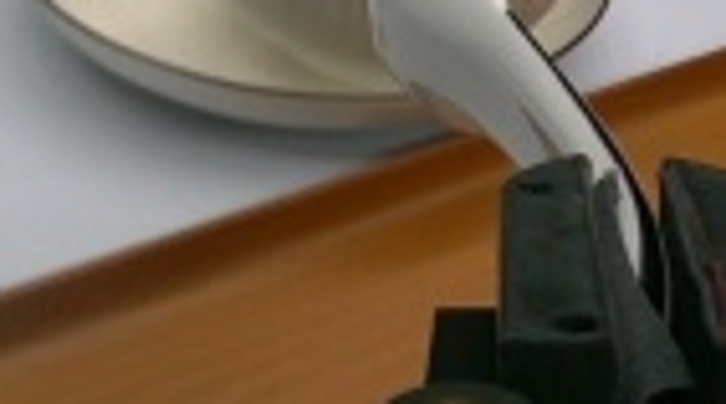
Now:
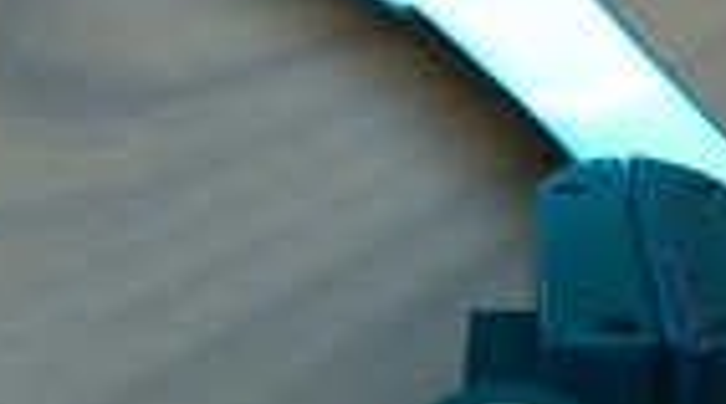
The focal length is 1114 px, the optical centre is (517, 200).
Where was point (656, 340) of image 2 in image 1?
on the gripper
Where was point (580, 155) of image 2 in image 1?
moved
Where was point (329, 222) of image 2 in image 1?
out of view
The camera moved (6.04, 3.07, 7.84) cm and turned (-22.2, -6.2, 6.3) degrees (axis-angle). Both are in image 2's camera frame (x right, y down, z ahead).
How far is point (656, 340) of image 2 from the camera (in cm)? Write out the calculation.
In image 1: it moves with the camera, so can't triangulate
Depth: about 7.7 cm
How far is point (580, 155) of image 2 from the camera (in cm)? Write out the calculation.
In image 1: it moved, so can't triangulate
Depth: about 10.5 cm
